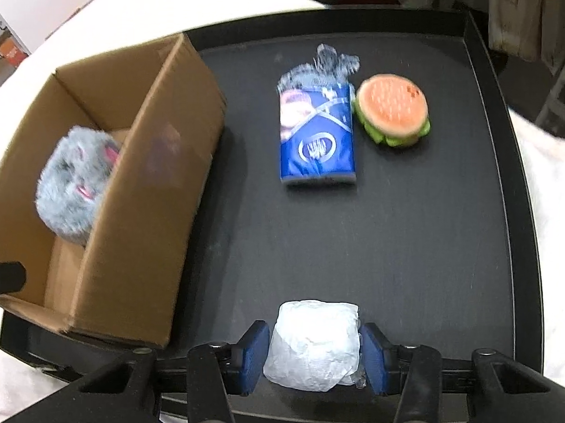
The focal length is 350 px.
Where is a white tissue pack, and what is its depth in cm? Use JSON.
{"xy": [315, 343], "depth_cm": 13.1}
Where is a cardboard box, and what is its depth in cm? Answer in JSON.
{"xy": [138, 218], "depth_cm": 17.2}
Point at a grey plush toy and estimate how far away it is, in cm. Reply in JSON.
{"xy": [73, 181], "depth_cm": 20.0}
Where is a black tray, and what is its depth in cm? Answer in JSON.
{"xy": [399, 242], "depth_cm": 22.5}
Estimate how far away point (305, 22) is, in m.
0.291
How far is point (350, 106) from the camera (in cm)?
23.6
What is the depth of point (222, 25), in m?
0.297
